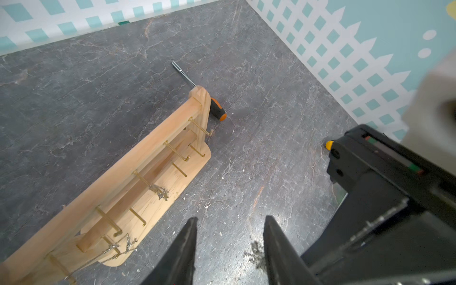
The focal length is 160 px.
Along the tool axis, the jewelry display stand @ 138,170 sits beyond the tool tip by 69 mm.
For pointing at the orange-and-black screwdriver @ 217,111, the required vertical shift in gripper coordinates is down.
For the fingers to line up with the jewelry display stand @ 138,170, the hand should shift 93 mm to the left.
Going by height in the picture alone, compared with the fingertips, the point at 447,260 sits lower.
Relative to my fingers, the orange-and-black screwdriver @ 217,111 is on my left.
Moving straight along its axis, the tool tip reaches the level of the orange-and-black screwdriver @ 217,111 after 304 mm.
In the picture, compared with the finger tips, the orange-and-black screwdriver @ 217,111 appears higher.
